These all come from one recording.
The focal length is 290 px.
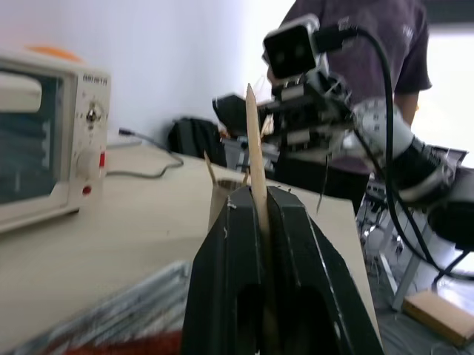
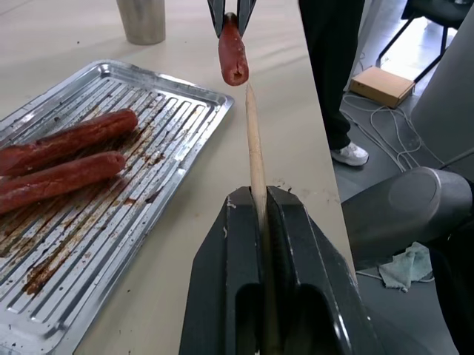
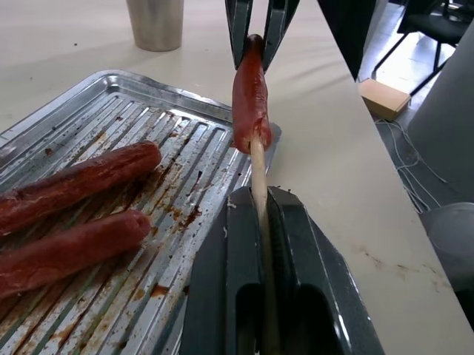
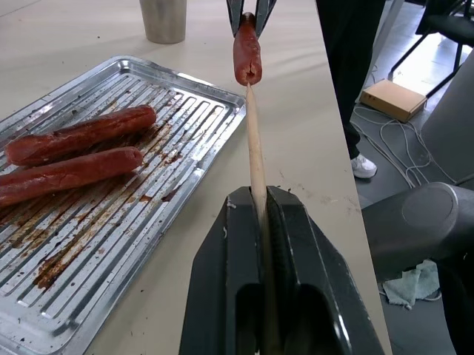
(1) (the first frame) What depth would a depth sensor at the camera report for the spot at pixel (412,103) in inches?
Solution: 36.7 inches
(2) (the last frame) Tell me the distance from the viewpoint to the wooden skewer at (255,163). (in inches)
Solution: 4.4 inches
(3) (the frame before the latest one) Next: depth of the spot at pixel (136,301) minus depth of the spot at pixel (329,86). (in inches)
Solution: -6.2 inches
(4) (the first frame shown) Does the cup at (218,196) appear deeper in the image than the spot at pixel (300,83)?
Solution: Yes
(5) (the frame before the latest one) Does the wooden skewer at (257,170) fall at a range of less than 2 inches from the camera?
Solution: No
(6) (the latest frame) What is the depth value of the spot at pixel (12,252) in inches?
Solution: 5.6 inches
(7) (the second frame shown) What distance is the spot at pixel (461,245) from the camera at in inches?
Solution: 12.5 inches
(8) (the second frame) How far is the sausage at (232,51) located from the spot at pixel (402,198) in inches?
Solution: 12.0 inches
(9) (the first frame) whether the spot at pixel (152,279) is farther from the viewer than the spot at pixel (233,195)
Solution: Yes
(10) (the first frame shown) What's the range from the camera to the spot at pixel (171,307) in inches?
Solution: 9.9 inches
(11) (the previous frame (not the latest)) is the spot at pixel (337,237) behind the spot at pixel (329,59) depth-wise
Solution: No
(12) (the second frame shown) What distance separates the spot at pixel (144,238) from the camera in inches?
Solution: 6.0 inches
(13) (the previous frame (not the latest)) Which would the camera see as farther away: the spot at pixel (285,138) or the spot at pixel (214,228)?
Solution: The spot at pixel (285,138)
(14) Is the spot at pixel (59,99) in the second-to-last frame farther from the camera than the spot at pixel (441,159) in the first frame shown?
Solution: No
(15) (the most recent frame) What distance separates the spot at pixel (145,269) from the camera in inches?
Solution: 5.7 inches
